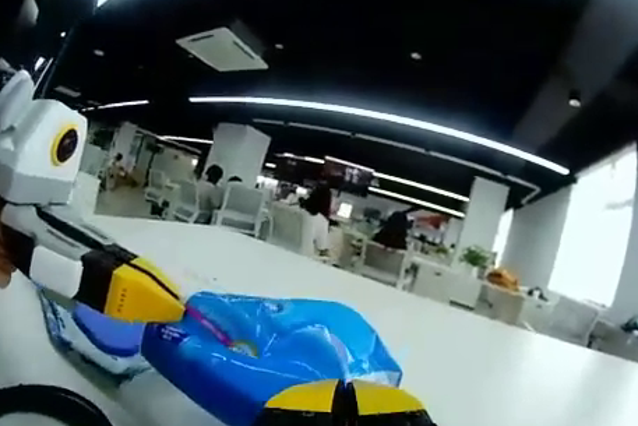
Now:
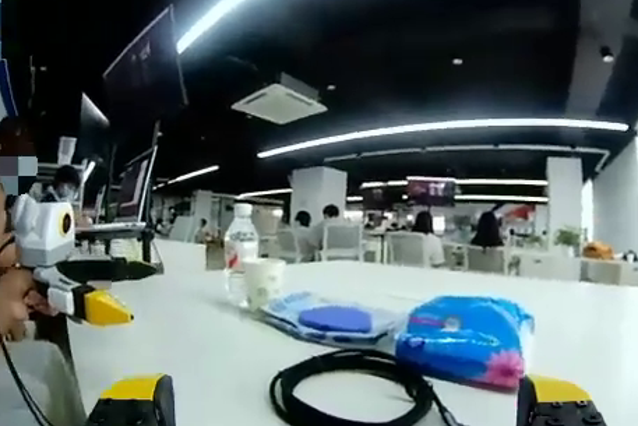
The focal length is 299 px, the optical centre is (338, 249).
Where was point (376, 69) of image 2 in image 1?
[331, 40]
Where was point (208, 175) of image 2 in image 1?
[137, 108]
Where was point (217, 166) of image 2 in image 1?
[147, 101]
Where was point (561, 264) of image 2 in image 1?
[461, 282]
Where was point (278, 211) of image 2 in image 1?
[194, 161]
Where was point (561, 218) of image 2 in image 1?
[473, 237]
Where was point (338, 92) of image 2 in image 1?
[285, 54]
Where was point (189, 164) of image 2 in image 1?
[120, 91]
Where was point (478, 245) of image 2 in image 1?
[379, 242]
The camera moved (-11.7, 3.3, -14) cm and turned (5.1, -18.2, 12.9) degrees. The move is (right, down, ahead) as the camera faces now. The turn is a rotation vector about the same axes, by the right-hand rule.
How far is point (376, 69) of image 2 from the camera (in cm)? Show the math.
Same point in image 1: (331, 40)
Lens distortion: too large to triangulate
Depth by eye ≈ 288.3 cm
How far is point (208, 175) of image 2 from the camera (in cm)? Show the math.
Same point in image 1: (137, 108)
Lens distortion: too large to triangulate
Depth by eye ≈ 498.7 cm
